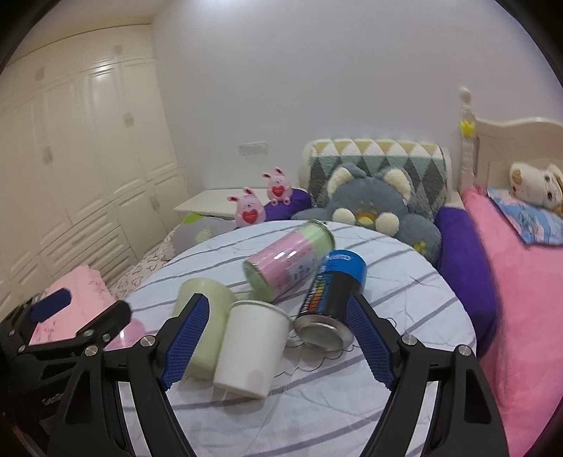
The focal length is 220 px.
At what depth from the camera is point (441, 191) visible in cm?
69.6

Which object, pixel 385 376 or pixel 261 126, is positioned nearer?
pixel 385 376

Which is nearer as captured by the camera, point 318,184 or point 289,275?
point 289,275

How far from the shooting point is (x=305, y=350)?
0.22 m

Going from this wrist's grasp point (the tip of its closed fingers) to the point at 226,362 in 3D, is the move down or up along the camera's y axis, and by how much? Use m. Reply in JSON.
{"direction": "down", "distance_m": 0.075}

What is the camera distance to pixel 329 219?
2.831 feet

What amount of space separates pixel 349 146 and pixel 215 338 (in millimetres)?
1001

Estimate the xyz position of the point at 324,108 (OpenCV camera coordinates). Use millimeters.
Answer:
(246, -697, 976)

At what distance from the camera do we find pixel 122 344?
190 mm

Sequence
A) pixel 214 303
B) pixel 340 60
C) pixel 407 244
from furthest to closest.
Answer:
pixel 340 60 → pixel 407 244 → pixel 214 303

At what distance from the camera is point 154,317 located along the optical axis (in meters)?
0.29

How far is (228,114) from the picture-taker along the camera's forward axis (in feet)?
4.25

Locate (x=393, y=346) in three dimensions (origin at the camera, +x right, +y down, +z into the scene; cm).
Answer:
(4.7, 4.3, 7.1)

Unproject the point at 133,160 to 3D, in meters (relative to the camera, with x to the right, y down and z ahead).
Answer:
(-1.236, -0.685, 1.477)

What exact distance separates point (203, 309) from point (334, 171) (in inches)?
36.33

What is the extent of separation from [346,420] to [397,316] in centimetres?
13.8

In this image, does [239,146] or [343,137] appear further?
[239,146]

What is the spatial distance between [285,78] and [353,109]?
42.7 centimetres

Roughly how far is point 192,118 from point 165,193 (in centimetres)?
73.6

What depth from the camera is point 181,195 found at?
1.96 meters

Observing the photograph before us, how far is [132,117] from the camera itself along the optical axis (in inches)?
52.76

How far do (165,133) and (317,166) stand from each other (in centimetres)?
155.5

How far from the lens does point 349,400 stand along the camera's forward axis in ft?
0.51

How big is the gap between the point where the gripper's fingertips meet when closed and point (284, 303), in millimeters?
163

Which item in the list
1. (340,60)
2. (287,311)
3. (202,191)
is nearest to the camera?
(287,311)

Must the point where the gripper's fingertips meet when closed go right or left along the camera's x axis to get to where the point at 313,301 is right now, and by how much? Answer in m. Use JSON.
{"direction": "right", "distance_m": 0.034}

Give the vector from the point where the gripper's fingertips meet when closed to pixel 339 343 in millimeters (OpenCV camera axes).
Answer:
(59, 65, 60)
